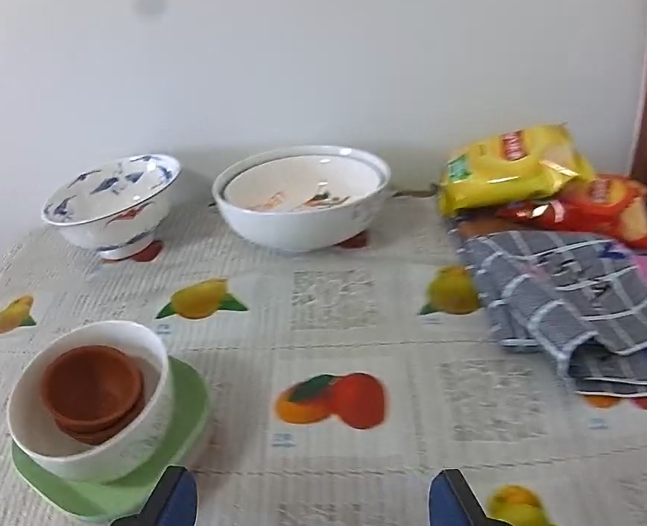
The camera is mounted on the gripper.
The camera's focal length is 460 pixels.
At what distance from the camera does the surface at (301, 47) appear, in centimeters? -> 54.7 cm
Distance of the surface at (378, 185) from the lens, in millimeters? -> 511 mm
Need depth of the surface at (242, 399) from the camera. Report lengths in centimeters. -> 33.9 cm
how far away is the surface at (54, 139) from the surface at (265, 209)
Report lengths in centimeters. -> 34.5 cm
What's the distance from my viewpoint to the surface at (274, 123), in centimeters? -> 59.9 cm
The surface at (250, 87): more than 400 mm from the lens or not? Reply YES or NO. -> YES
